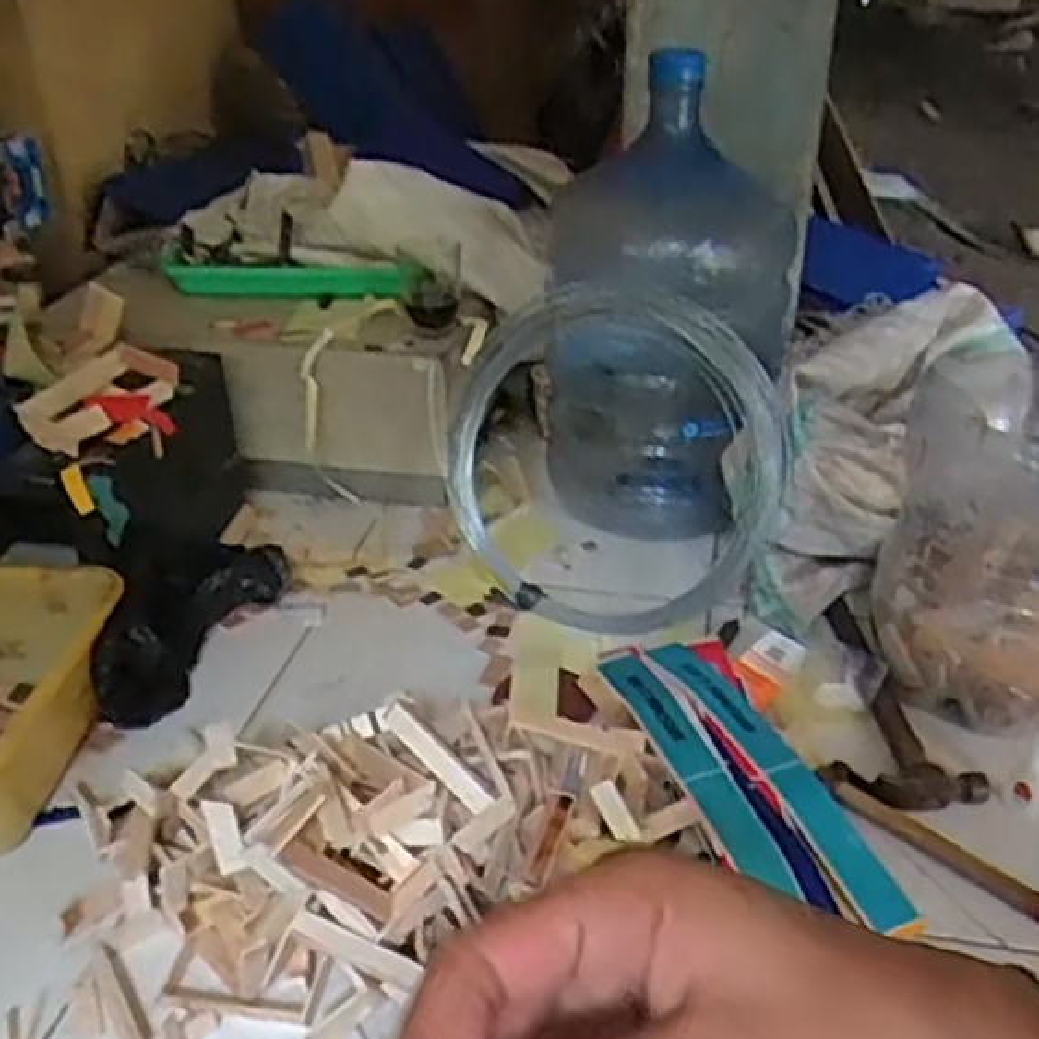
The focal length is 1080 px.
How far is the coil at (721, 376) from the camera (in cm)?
109.4
